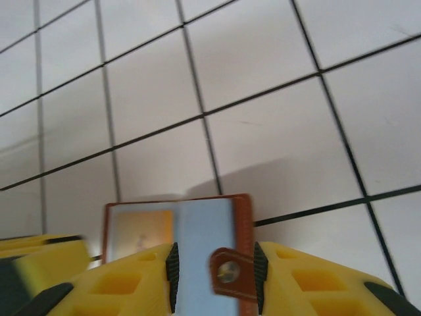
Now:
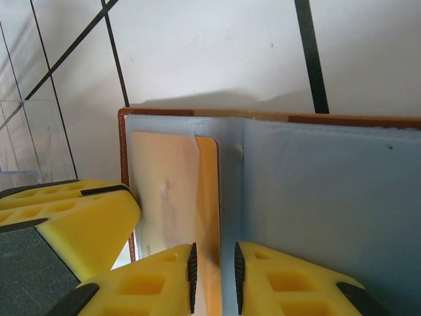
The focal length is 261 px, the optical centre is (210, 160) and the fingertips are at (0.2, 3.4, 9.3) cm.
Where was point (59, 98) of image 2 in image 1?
[46, 193]
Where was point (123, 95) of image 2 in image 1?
[117, 197]
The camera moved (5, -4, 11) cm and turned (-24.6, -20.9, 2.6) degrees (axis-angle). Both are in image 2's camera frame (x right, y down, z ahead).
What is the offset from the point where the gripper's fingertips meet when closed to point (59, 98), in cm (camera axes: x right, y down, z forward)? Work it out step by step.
Match in image 1: (46, 193)
Lens distortion: small
Corrected for the turn = (46, 193) rotated by (24.6, 20.9, -2.6) degrees = (155, 85)
Disparity in x = 155 - 59 = 96 px
Pixels from centre = 155 - 210 = -55 px
Depth = (focal length * move right - pixels from centre * move ahead) / disparity = (261 * 5 - (-55) * 11) / 96 = (1305 - (-605)) / 96 = 1910 / 96 = 19.9 cm
Right of the camera ≈ -11.7 cm
Down from the camera ≈ -4.8 cm
From the fingertips = (right, down, depth) - fingertips = (-11.7, -4.8, 19.9) - (0.2, 3.4, 9.3) = (-11.9, -8.2, 10.6) cm
Between the fingers? no
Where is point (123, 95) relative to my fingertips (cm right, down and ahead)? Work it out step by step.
Match in image 1: (117, 197)
Lens distortion: small
Corrected for the turn = (117, 197) rotated by (24.6, 20.9, -2.6) degrees = (215, 84)
Disparity in x = 215 - 123 = 92 px
Pixels from centre = 215 - 210 = 5 px
Depth = (focal length * move right - pixels from centre * move ahead) / disparity = (261 * 5 - 5 * 11) / 92 = (1305 - 55) / 92 = 1250 / 92 = 13.6 cm
Right of the camera = (x - centre x) * depth / focal length = (123 - 210) * 13.6 / 261 = -4.5 cm
Down from the camera = (y - centre y) * depth / focal length = (95 - 160) * 13.6 / 261 = -3.4 cm
From the fingertips = (right, down, depth) - fingertips = (-4.5, -3.4, 13.6) - (0.2, 3.4, 9.3) = (-4.7, -6.8, 4.3) cm
Between the fingers? no
